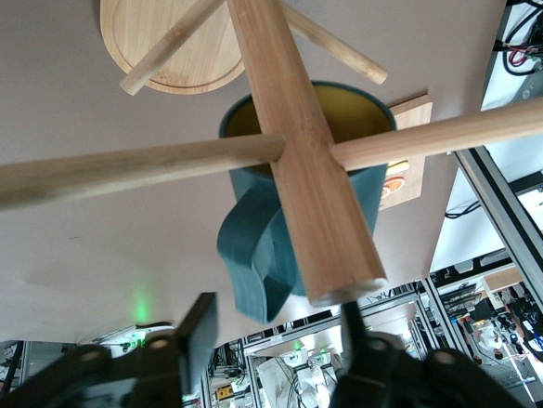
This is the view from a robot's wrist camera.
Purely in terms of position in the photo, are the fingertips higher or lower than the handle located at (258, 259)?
lower
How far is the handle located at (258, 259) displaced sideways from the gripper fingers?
0.7 cm to the left
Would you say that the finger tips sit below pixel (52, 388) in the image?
no
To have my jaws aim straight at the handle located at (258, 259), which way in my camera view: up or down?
up
